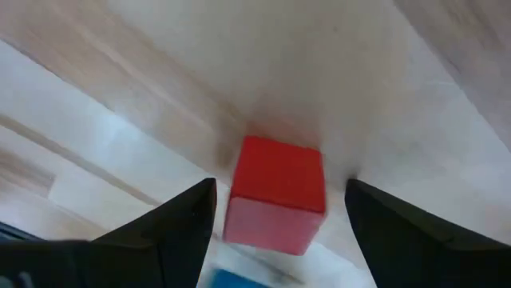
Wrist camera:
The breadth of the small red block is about 3.3 cm.
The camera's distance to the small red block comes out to 8.7 cm.
